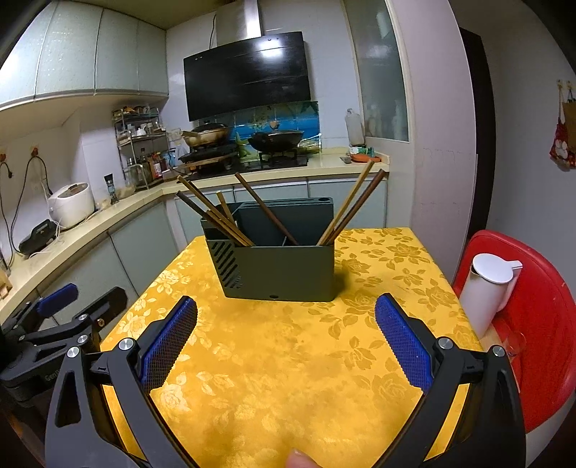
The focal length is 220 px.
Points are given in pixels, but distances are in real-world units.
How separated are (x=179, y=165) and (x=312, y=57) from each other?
121.6 cm

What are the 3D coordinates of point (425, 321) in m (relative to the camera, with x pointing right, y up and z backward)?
(0.222, -0.135, -0.283)

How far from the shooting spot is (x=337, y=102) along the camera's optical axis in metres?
1.271

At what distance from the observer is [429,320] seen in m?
0.282

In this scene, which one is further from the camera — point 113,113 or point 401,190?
point 113,113

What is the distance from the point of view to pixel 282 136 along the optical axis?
1.067 metres

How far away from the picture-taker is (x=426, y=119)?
1.877 feet

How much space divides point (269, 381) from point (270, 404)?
1.37 inches

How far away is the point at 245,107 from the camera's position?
1236mm

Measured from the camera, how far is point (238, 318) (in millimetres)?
354

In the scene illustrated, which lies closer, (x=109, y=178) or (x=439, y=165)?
(x=439, y=165)

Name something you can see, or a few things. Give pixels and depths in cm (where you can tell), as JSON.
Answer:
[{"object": "white jug", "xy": [485, 288]}, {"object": "red chair", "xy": [540, 324]}, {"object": "yellow flowered tablecloth", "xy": [288, 360], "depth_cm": 27.1}, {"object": "dark green utensil holder", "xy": [284, 268], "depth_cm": 34.8}]

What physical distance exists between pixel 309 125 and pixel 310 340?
4.619 ft

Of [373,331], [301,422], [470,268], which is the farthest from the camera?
[470,268]

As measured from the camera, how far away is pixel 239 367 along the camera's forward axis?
0.265 m

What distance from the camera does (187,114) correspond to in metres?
1.379

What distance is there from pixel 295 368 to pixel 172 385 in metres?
0.178

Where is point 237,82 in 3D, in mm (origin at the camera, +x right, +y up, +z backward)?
(-314, 992, -1151)
